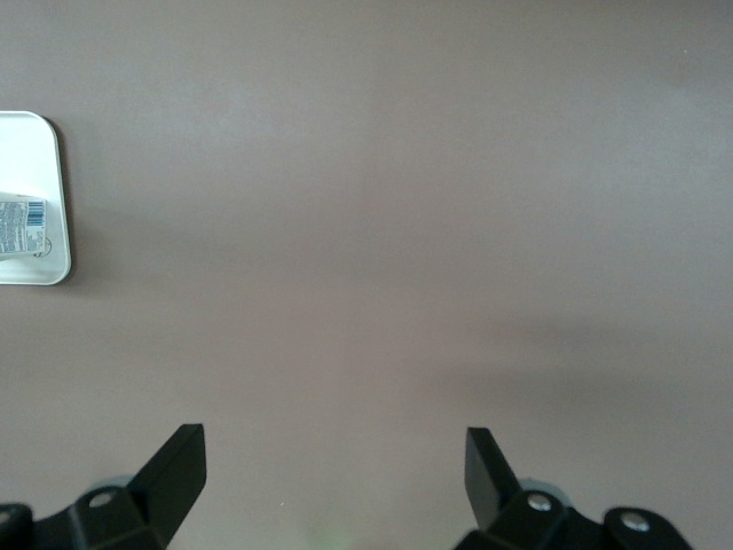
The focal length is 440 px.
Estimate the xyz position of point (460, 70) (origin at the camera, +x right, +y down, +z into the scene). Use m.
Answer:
(0.109, -0.245, 0.523)

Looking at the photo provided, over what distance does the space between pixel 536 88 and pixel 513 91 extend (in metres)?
0.027

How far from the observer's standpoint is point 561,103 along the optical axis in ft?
1.720

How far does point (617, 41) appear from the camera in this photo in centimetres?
50.9

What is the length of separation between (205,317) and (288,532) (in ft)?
1.131

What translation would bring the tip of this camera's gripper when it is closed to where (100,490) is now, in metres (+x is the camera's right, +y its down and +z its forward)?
(-0.055, -0.007, -0.056)

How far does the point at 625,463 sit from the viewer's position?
60.6 centimetres

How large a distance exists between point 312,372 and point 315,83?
14.68 inches

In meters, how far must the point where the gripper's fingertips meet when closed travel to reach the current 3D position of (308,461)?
0.516

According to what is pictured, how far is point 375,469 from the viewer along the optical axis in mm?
628

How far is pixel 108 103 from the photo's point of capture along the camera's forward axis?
0.552m

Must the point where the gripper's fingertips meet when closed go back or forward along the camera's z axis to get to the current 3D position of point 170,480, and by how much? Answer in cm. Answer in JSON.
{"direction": "back", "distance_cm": 4.1}

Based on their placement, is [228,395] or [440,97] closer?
[440,97]

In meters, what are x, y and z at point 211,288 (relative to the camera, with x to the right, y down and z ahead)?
(-0.211, 0.015, 0.590)

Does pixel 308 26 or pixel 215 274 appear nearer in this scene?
pixel 308 26

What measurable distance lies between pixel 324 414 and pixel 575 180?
44.8cm

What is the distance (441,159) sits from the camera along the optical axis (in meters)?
0.544

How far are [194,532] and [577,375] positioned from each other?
604 millimetres

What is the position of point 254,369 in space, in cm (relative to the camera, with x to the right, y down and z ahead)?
(-15.8, 12.8, 60.9)

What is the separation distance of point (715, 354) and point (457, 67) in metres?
0.495

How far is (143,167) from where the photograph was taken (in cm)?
56.5

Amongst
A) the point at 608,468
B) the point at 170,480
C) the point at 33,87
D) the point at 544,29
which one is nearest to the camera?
the point at 170,480

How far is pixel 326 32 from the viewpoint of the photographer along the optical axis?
1.717 feet

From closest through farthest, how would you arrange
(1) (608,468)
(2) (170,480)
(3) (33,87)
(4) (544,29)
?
(2) (170,480)
(4) (544,29)
(3) (33,87)
(1) (608,468)

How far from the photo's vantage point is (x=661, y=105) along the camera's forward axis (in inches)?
20.44

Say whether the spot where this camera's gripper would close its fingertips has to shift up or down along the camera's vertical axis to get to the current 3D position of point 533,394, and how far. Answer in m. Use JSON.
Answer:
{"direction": "down", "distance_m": 0.099}
